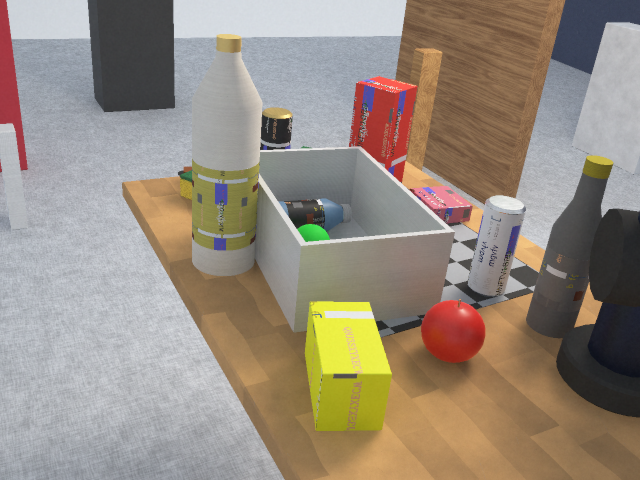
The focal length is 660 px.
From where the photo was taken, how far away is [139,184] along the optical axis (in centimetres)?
113.7

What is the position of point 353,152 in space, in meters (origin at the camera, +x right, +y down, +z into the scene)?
(0.053, -0.139, 1.043)

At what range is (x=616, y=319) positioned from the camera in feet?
2.324

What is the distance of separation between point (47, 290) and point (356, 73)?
3269 millimetres

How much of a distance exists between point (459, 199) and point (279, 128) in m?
0.331

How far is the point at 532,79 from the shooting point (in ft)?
8.215

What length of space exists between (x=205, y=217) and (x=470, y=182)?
220.3 centimetres

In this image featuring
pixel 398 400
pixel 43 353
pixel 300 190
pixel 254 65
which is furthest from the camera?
pixel 254 65

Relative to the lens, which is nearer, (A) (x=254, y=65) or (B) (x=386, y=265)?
(B) (x=386, y=265)

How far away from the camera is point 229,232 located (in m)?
0.866

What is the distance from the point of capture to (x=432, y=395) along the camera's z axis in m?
0.717

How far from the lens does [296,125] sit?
140.42 inches

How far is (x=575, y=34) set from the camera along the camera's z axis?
5.581m

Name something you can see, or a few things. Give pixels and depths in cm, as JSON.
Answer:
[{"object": "box", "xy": [383, 121], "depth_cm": 106.1}]

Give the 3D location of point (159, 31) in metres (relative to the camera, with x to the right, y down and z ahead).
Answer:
(-0.835, -1.085, 3.411)

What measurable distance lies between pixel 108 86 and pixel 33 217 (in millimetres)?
1274

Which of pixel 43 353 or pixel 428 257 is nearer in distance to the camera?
pixel 428 257

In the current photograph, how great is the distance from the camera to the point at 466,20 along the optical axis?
276.7cm
